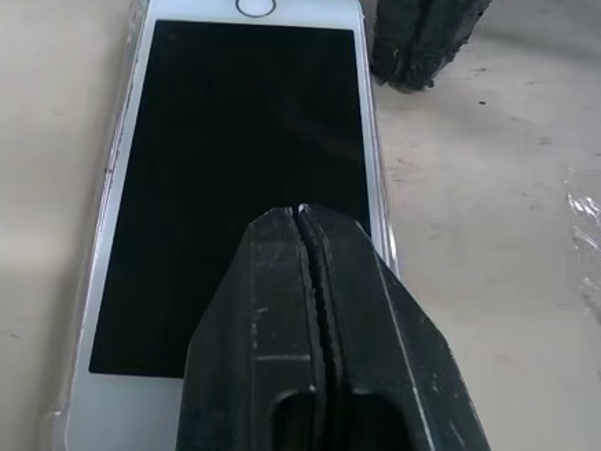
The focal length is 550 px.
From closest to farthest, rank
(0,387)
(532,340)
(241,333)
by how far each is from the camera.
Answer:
(241,333)
(0,387)
(532,340)

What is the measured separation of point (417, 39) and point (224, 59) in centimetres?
5.1

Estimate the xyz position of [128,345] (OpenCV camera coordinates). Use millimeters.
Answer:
(-31, 22, 97)

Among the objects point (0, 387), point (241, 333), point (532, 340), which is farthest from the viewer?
point (532, 340)

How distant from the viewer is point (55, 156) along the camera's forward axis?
0.12 meters

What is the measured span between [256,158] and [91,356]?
54 millimetres

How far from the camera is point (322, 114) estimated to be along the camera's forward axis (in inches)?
5.05

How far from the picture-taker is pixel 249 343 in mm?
61

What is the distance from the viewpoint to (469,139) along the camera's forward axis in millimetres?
143

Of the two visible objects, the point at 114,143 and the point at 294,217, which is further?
the point at 114,143

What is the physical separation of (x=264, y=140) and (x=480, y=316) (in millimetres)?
59

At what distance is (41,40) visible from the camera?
0.442 ft

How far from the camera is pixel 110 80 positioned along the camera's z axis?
0.13 meters

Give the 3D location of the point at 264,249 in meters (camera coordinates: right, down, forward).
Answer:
(-0.005, 0.003, 0.078)

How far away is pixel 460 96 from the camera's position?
0.493 ft

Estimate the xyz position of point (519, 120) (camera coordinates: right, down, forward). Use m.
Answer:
(0.058, -0.028, 0.150)

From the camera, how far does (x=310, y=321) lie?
6.5 cm

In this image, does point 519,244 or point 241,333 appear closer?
point 241,333

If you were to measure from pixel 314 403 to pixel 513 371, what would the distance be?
0.07 m

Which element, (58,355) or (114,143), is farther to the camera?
(114,143)

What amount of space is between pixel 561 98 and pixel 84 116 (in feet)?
0.42

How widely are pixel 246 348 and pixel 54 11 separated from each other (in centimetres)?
12.5

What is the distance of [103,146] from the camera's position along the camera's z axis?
0.12 meters
